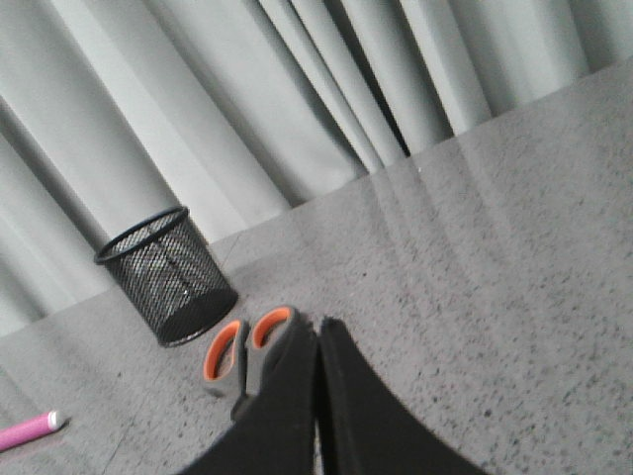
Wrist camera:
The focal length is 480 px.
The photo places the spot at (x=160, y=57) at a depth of 57.5 cm.
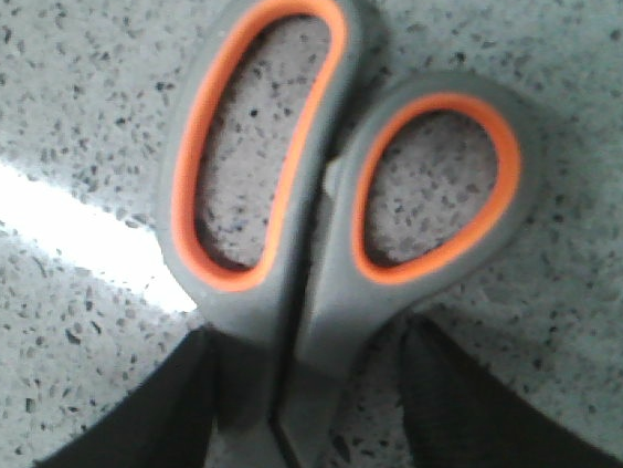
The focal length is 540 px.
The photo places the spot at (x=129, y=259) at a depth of 12.8 cm.
